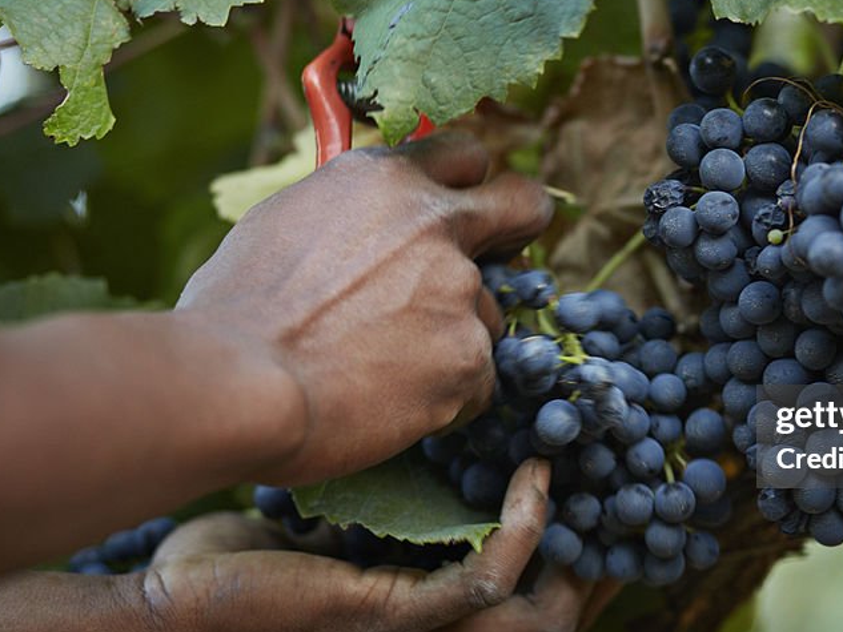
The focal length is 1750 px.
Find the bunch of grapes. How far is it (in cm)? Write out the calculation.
Location: (815, 245)
Endpoints: (787, 527), (833, 77)
Apparent size = √((833 - 787)² + (527 - 77)²) = 452 px
Actual size ≈ 15.2 cm
Distance from the camera = focal length · actual size / apparent size = 1750 · 15.2 / 452 = 58.8 cm
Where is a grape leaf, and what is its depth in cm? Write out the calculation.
Location: (398, 503)
Endpoints: (294, 490), (497, 522)
Apparent size = √((497 - 294)² + (522 - 490)²) = 206 px
Actual size ≈ 7.3 cm
Distance from the camera = focal length · actual size / apparent size = 1750 · 7.3 / 206 = 62.0 cm
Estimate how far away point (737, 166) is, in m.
0.596
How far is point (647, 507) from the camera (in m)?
0.622
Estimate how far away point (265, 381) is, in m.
0.514
